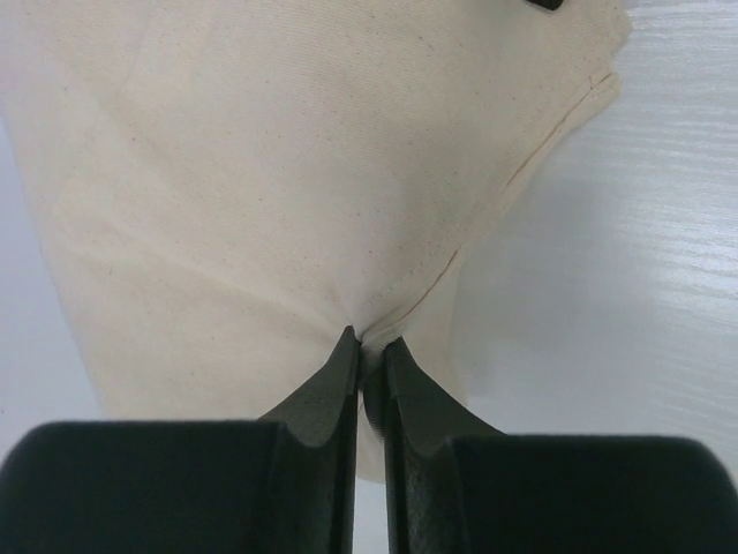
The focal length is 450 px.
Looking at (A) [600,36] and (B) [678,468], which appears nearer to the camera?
(B) [678,468]

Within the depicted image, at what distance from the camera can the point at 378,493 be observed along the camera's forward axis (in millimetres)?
250

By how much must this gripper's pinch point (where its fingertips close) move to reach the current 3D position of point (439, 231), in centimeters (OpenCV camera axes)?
(2.6, -4.0, 3.0)

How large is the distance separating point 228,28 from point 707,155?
17.9 cm

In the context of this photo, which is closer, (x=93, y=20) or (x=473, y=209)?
(x=473, y=209)

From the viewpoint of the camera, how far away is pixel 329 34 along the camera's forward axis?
167mm

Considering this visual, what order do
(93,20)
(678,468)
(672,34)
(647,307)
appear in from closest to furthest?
(678,468), (672,34), (647,307), (93,20)

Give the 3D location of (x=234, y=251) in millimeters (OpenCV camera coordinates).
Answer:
(-66, -13, 207)

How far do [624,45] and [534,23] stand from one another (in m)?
0.029

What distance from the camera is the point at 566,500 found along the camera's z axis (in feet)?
0.099

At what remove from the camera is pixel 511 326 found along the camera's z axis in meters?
0.186

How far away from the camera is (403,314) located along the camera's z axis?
17.9cm

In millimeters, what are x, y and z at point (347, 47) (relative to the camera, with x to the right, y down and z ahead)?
(-11, -86, 166)

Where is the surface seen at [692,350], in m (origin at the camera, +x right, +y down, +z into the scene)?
(0.114, 0.025, 0.160)

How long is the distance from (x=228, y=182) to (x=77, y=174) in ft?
0.313

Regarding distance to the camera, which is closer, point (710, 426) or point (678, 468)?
point (678, 468)

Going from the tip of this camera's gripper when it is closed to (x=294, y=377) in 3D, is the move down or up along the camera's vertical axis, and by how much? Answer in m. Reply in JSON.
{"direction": "down", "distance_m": 0.026}

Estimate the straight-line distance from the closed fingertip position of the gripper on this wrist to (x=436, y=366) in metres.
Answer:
0.061

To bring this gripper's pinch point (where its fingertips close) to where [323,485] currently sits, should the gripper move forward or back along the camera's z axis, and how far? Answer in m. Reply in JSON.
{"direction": "back", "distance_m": 0.097}

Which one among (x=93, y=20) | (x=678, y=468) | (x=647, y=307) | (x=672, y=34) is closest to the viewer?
(x=678, y=468)

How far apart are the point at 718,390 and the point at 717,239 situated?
0.185ft

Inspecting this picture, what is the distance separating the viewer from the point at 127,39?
0.198 metres

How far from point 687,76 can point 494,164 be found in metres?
0.063

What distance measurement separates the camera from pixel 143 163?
213 mm

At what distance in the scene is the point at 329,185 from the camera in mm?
186

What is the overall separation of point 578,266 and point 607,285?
0.041ft

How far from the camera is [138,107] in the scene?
206 millimetres
